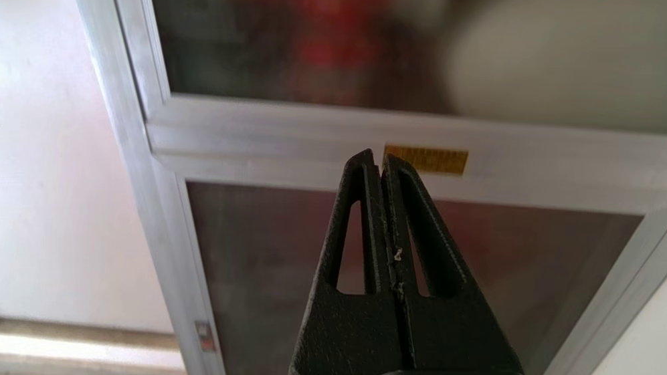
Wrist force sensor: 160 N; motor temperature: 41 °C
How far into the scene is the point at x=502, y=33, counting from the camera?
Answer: 39.0cm.
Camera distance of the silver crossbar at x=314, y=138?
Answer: 47.0cm.
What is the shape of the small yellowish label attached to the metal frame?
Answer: A thin rectangle
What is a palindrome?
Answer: A palindrome is a word or phrase that reads the same forwards and backwards.
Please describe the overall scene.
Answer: A black gripper with its two fingers close together is in the foreground. Behind it is a silver metal frame holding dark, reflective panels, with a small yellowish label on its horizontal bar. Pale, plain surfaces are visible on either side of the frame.
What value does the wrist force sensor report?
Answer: 160 N
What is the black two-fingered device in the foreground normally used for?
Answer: It is normally used for grasping and holding objects.
